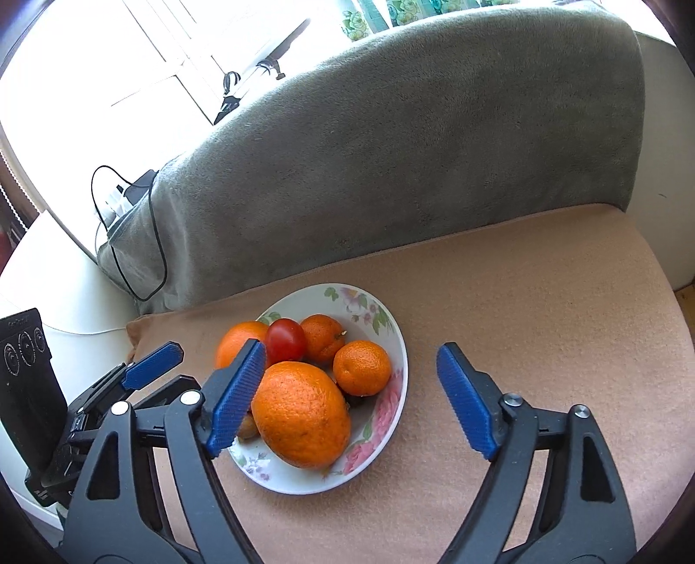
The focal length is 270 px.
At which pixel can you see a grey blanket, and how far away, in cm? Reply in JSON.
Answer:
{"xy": [413, 143], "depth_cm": 16.3}

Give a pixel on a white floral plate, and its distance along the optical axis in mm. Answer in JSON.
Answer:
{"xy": [393, 330], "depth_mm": 175}

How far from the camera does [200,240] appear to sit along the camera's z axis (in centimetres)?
24.0

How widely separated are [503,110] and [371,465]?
25.2cm

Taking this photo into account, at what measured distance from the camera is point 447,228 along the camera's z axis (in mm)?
223

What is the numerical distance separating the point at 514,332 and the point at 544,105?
0.16m

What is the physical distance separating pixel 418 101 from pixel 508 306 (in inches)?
6.08

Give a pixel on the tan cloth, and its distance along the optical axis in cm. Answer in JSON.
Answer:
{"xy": [543, 326], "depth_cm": 14.7}

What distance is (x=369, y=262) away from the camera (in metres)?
0.25

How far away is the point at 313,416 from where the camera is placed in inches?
5.07

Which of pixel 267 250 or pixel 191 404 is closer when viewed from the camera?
pixel 191 404

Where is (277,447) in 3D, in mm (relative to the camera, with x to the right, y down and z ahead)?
(-40, 98, 124)

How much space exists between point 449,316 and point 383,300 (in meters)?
0.06

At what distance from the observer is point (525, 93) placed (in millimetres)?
114

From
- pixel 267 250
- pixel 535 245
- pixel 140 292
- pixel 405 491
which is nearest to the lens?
pixel 405 491

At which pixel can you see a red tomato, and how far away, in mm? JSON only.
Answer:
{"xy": [286, 341], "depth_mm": 176}

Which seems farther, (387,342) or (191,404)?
(387,342)

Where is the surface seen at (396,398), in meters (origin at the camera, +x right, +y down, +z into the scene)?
(0.028, 0.074, 0.146)

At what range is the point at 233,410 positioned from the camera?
77 millimetres

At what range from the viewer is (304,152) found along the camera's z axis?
0.579 ft

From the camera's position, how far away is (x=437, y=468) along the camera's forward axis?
0.419 feet
